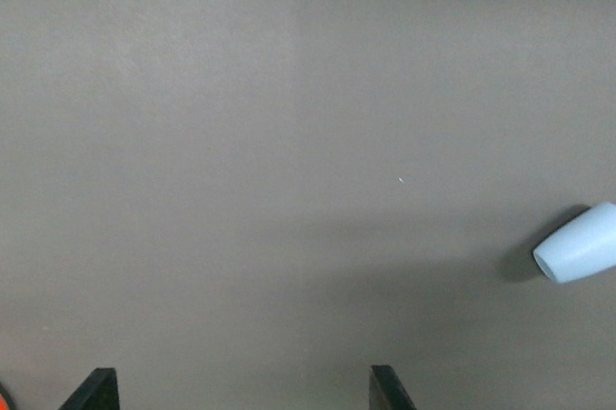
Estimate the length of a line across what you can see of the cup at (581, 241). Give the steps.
Real span ≈ 7.4 cm
Opposite edges: (571, 219), (596, 274)
Span in the image = √((596 - 571)² + (274 - 219)²) = 60 px
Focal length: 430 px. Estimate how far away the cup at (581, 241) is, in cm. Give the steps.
Depth = focal length · real span / span in the image = 430 · 7.4 / 60 = 53.0 cm
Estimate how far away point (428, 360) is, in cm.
64.7
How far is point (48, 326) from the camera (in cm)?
62.5
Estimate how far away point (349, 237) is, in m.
0.60
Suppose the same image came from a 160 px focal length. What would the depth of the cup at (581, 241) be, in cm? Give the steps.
Depth = focal length · real span / span in the image = 160 · 7.4 / 60 = 19.7 cm
